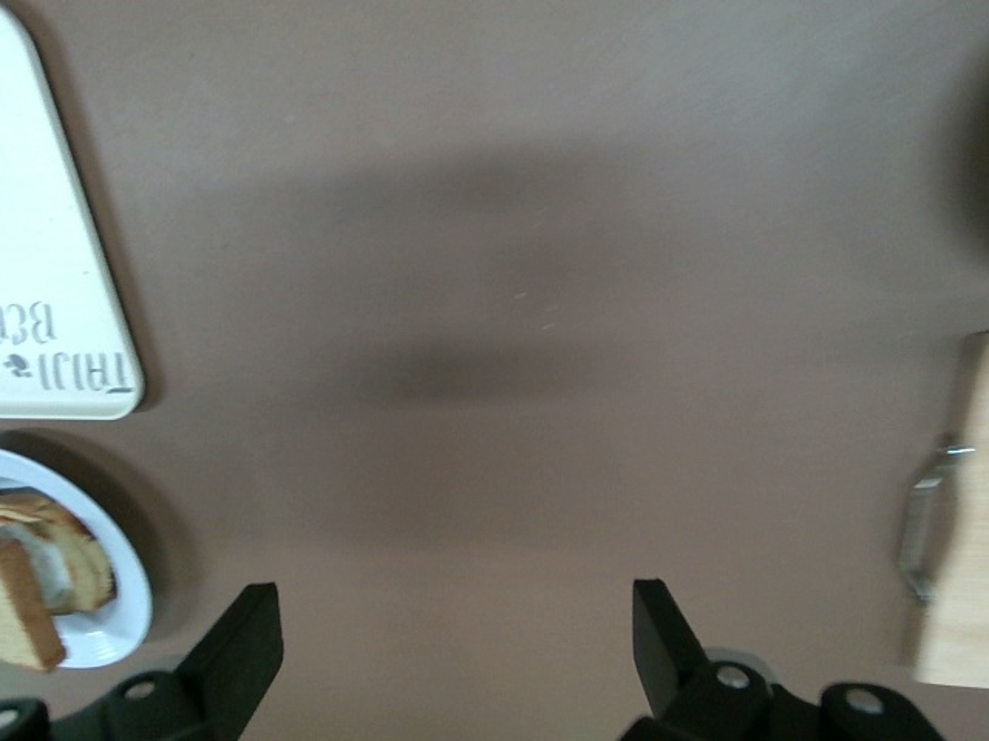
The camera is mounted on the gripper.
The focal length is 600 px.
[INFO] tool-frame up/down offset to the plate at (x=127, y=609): 16.6 centimetres down
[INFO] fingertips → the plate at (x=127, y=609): 44.5 centimetres
